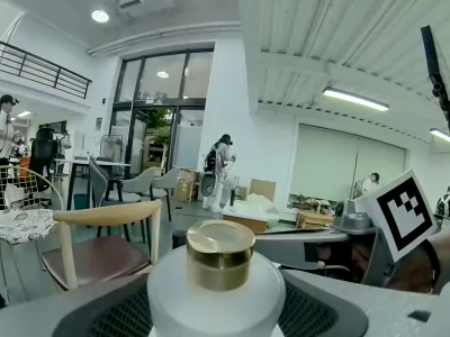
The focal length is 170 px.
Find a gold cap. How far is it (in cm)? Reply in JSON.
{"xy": [219, 246], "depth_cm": 6.1}
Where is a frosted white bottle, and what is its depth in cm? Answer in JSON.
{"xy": [216, 295], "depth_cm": 6.2}
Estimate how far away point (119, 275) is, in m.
0.524
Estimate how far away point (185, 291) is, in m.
0.062
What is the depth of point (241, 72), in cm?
375.0
